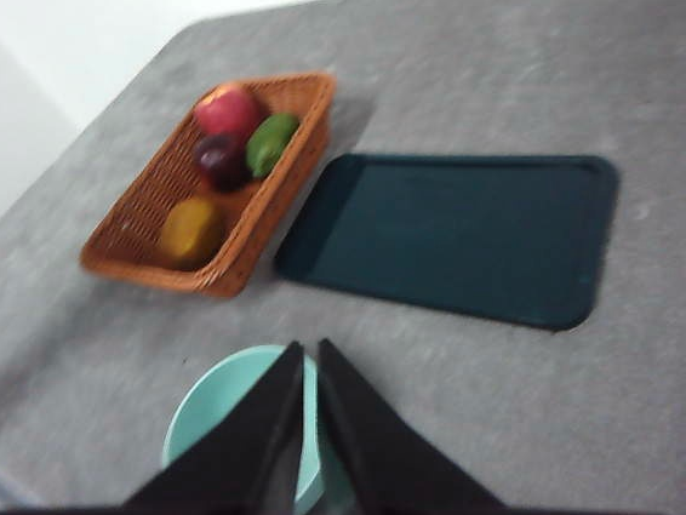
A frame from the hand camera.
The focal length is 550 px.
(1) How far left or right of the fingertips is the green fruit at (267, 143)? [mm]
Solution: 41 to the left
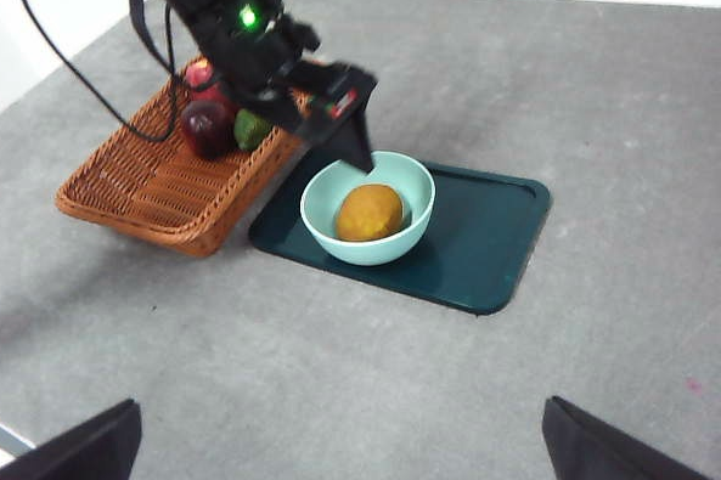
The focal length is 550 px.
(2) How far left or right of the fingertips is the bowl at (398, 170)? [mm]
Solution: 53 to the right
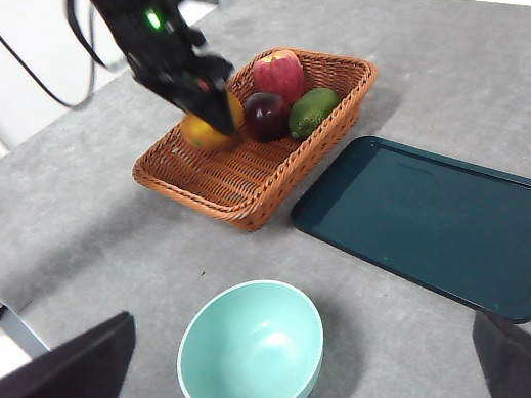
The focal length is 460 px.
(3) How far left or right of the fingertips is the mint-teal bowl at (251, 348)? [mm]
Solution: 48 to the left
